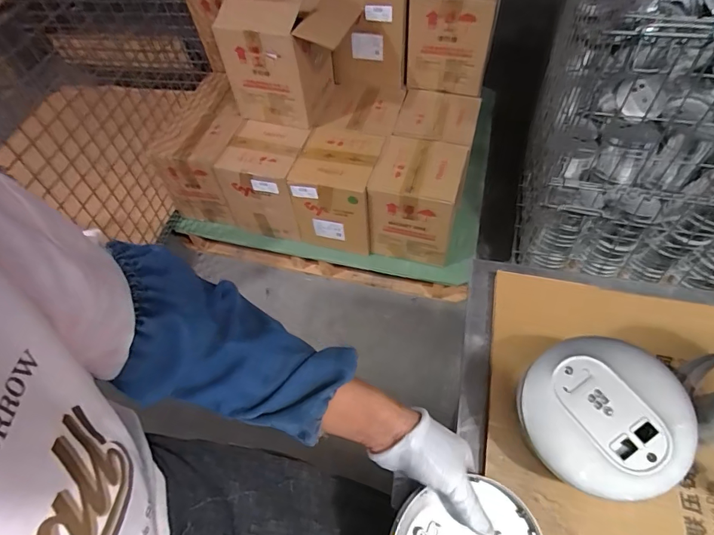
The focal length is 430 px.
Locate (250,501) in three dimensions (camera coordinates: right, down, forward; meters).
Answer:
(-0.100, 0.221, 0.400)

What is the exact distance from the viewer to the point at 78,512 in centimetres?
20.3

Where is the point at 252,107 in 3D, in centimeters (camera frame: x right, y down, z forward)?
(-29.7, -45.5, 120.5)

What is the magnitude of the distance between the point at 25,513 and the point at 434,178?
1.012 meters

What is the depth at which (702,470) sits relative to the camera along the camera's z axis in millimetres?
392

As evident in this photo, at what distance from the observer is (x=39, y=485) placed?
0.192m

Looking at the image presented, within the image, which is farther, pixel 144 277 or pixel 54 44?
pixel 54 44

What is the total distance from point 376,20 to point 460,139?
395 millimetres

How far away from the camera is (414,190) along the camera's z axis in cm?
104.5

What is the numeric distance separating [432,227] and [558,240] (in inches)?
13.06

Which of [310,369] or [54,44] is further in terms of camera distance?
[54,44]

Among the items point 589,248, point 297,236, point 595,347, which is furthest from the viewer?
point 297,236

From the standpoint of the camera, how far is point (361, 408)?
366 mm

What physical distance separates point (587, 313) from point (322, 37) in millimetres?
872

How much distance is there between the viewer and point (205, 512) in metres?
0.383

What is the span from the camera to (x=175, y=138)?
1249mm

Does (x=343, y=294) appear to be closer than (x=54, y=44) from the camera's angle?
Yes

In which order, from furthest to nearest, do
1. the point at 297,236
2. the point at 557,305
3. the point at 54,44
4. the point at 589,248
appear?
the point at 54,44
the point at 297,236
the point at 589,248
the point at 557,305

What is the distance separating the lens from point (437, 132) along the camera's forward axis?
117.6cm

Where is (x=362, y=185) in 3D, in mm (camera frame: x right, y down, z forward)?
(14, -210, 1096)

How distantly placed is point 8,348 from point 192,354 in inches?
6.24

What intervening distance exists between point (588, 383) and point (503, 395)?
0.093m

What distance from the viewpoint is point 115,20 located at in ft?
5.564
